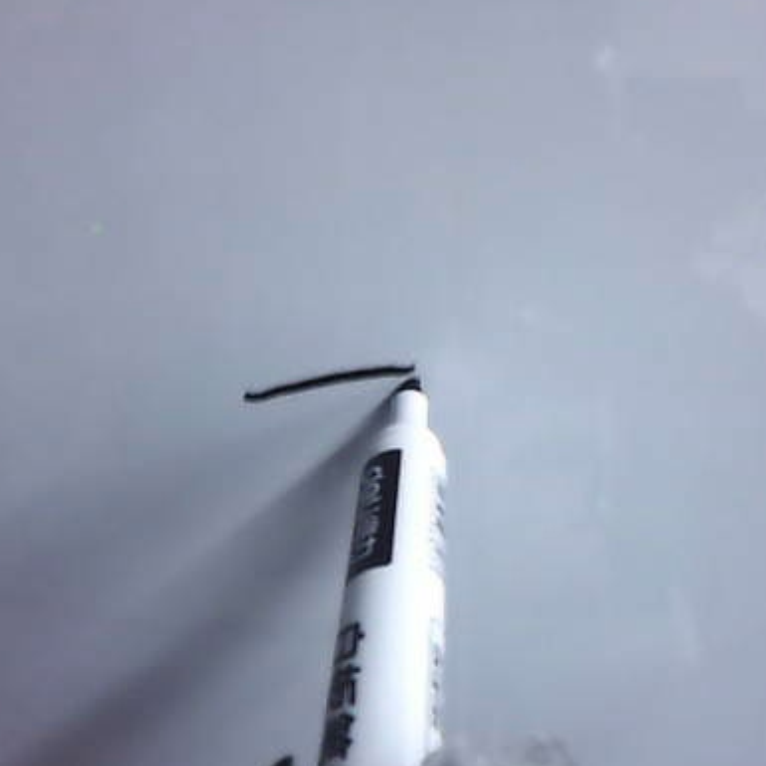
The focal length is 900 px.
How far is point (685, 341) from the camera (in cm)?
17.6
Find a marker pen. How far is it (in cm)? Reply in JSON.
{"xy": [381, 731], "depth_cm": 10.6}
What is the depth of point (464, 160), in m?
0.169
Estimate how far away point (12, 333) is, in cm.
18.0
